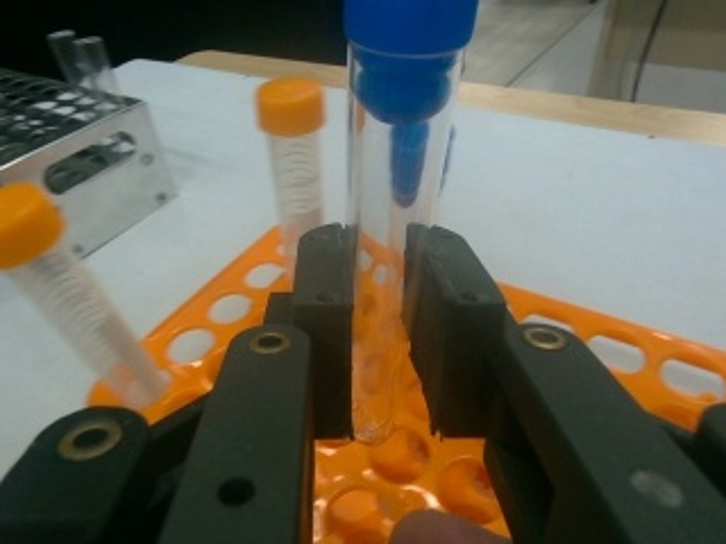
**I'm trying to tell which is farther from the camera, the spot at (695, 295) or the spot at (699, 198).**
The spot at (699, 198).

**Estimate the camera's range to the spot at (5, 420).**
Around 22.2 cm.

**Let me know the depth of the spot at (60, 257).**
Around 12.0 cm.

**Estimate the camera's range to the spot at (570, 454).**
Around 5.3 cm.

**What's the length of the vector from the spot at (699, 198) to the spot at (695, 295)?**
Around 9.1 cm.

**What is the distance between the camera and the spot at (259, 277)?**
Around 21.9 cm.

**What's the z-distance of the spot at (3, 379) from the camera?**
Around 24.1 cm.

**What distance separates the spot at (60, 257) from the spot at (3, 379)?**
Around 17.2 cm.

